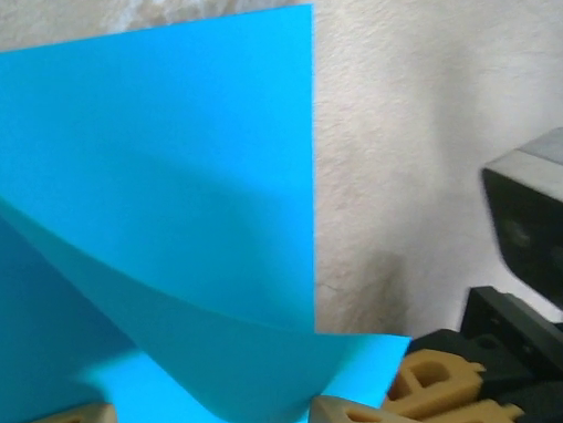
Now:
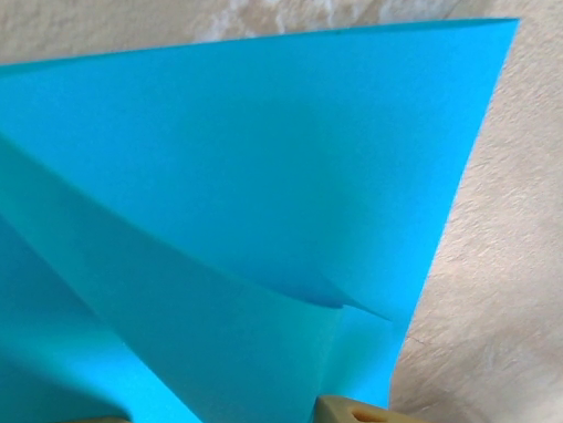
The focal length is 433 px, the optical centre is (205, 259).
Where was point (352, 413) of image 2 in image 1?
on the gripper
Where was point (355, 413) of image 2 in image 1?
on the gripper
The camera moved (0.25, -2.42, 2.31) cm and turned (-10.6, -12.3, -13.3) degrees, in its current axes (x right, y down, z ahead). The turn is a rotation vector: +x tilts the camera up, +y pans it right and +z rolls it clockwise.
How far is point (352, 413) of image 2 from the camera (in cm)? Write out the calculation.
Same point in image 1: it moves with the camera, so can't triangulate
Estimated depth: about 8.1 cm
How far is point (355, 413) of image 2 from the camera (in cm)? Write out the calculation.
Same point in image 1: it moves with the camera, so can't triangulate
Estimated depth: about 8.1 cm
